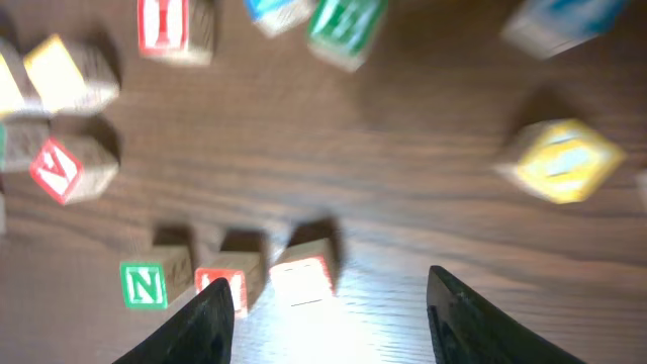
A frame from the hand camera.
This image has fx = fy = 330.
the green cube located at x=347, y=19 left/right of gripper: Right.
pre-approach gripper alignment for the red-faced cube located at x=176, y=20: Left by 79 millimeters; up by 77 millimeters.
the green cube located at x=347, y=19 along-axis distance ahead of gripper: 110 millimeters.
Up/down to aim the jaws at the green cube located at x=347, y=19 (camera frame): Up.
